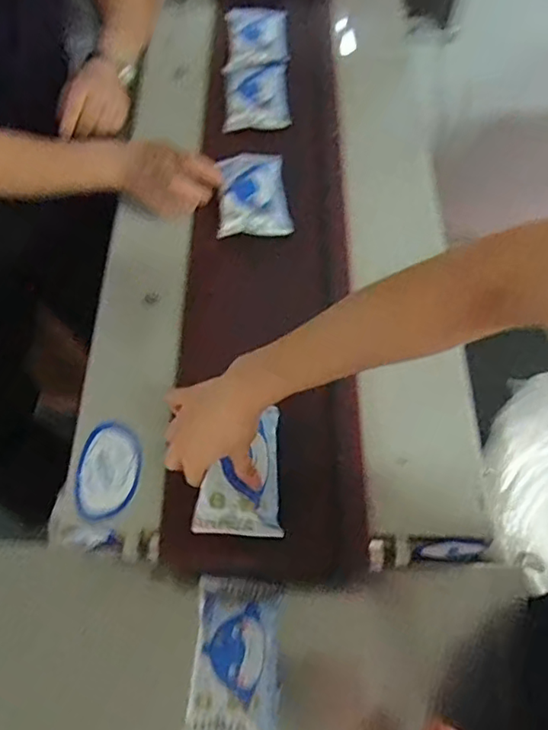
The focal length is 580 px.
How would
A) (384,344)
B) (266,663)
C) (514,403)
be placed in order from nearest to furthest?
1. (384,344)
2. (266,663)
3. (514,403)

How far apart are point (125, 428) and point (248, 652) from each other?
0.251 m

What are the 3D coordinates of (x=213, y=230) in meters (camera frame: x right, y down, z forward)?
(-0.076, -0.166, 0.719)

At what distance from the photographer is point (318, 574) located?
2.233 feet

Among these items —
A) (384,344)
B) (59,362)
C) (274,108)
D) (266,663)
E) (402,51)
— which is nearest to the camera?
(384,344)

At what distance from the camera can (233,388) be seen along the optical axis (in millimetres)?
480

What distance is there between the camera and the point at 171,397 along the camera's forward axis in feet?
1.899

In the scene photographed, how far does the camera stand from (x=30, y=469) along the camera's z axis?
3.620ft

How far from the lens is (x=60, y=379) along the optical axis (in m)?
1.083

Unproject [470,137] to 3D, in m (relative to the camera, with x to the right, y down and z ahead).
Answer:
(0.498, -0.580, 1.512)

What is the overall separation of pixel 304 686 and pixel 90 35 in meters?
1.085

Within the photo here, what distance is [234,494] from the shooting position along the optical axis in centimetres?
53.8

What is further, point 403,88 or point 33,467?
point 403,88

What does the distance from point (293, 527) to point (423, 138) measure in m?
1.117

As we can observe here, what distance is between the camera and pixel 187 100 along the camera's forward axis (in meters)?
0.947

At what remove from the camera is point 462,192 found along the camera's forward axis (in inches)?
69.39

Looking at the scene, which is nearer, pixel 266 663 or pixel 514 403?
pixel 266 663

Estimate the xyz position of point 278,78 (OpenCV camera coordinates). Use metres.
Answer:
(0.006, -0.425, 0.867)

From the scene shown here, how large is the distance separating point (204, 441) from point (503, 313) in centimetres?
26.0

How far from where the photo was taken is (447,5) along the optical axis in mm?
1304

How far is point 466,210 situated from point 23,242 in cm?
134.8

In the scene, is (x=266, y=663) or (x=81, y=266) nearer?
(x=266, y=663)

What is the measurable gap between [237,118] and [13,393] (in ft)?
2.101
